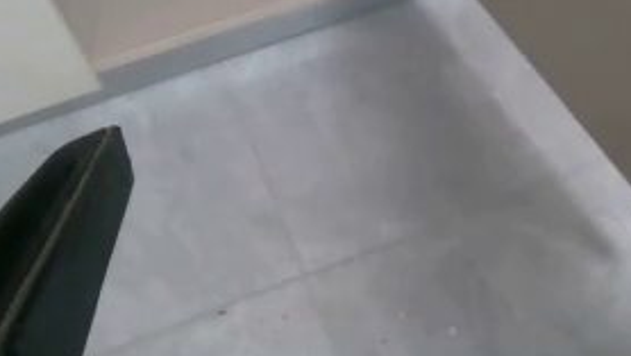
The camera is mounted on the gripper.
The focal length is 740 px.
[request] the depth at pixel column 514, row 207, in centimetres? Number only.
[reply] 79.0
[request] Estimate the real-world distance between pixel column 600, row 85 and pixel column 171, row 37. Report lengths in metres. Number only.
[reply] 0.374
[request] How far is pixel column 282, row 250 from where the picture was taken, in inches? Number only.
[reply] 30.2
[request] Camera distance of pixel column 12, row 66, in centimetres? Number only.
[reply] 62.0
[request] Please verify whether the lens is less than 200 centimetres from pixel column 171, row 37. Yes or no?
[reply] yes
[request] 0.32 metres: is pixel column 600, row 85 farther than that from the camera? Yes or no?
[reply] yes
